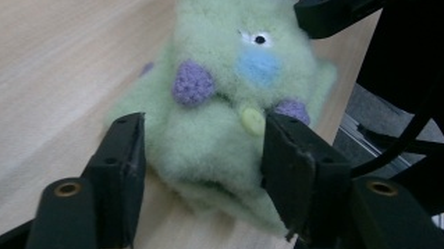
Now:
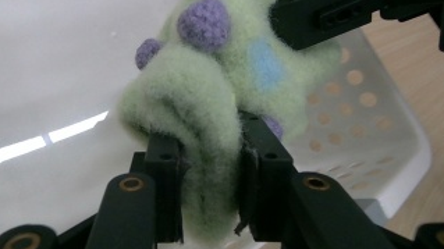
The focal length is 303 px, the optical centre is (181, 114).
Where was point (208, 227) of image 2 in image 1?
moved
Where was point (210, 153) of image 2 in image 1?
moved
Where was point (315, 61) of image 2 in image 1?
moved
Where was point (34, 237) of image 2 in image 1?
on the gripper
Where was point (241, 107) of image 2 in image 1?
moved
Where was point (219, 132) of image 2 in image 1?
moved
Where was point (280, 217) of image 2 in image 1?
on the gripper
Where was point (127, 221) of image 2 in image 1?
on the gripper
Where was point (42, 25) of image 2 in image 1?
out of view
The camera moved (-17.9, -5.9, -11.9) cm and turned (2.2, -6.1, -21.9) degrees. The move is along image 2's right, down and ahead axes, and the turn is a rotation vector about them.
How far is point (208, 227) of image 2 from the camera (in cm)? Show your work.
Match in image 1: it moved, so can't triangulate
Depth ≈ 9.4 cm
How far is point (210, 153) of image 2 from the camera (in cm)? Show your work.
Match in image 1: it moved, so can't triangulate
Depth ≈ 8.8 cm
